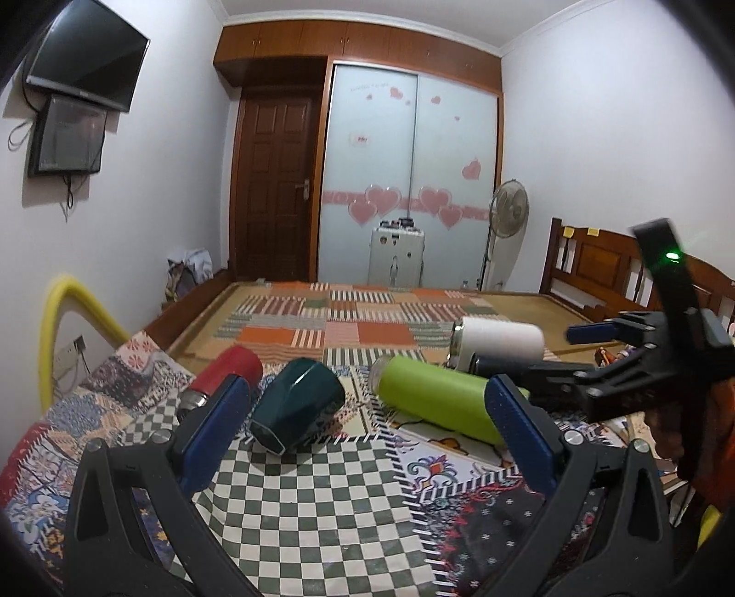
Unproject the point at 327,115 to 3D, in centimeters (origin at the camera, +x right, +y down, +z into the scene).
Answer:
(-31.0, -139.5, 184.9)

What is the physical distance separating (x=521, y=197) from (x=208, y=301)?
200.7 cm

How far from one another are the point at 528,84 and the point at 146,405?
2.79 metres

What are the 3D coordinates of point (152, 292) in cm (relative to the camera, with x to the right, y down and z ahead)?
(-133.8, -2.0, 137.9)

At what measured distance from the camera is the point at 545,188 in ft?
5.24

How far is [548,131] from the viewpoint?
1.45 metres

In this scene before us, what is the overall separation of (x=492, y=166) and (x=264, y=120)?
2.23m

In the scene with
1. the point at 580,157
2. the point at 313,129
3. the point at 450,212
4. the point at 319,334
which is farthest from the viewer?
the point at 313,129

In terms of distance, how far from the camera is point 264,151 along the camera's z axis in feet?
7.88

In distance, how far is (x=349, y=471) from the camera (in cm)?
22.1

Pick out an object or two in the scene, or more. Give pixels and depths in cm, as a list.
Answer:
- patterned cloth [316,506]: 17.9 cm
- standing fan [507,206]: 171.2 cm
- patchwork mat [359,317]: 106.7 cm

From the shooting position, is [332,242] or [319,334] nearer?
[319,334]

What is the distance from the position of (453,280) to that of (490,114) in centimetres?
158.2

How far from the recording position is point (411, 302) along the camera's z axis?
4.183 feet

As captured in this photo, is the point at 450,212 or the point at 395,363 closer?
the point at 395,363

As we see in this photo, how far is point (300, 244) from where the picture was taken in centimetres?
272.1

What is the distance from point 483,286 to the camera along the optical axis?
2.30 meters

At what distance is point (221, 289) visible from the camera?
1.17 meters
